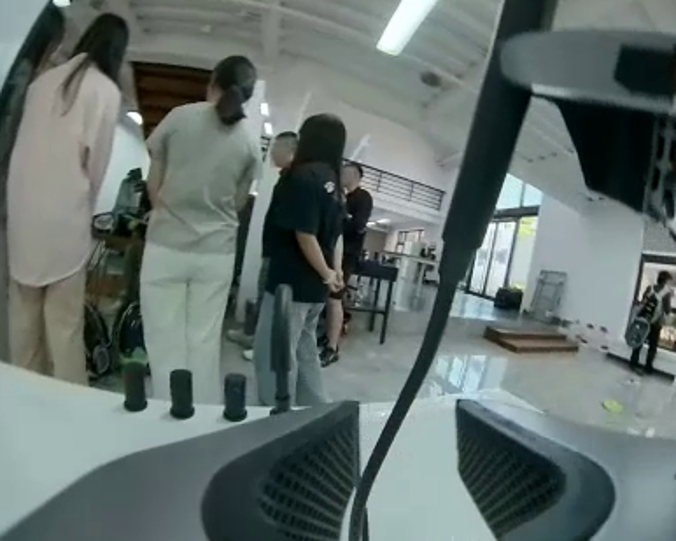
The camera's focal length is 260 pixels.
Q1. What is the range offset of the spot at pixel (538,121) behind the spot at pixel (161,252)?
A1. 125 centimeters

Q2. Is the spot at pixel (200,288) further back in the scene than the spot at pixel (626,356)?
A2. No

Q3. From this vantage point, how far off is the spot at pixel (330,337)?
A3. 221 centimeters

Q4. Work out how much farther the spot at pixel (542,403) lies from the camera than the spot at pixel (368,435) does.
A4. 107 centimeters

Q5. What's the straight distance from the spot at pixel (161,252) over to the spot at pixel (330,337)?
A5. 155 centimeters

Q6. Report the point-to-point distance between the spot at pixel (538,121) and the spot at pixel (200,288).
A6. 336 centimeters

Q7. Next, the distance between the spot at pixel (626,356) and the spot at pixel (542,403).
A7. 274 centimeters

